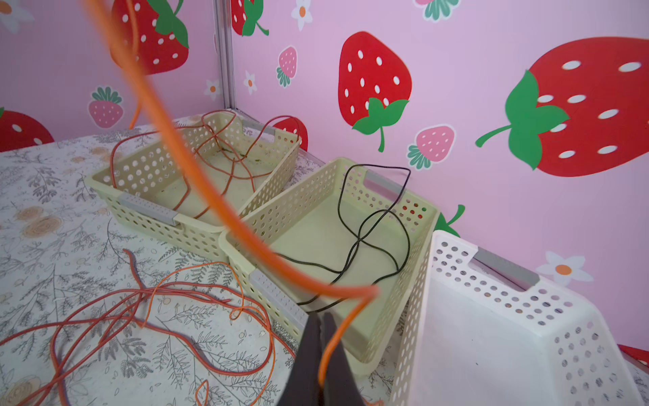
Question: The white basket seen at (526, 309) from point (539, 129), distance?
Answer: 9.7 in

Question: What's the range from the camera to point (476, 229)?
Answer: 17.4 in

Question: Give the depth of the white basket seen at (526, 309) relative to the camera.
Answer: 13.0 in

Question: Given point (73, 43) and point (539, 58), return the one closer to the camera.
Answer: point (539, 58)

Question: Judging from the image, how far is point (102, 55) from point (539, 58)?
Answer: 32.6 in

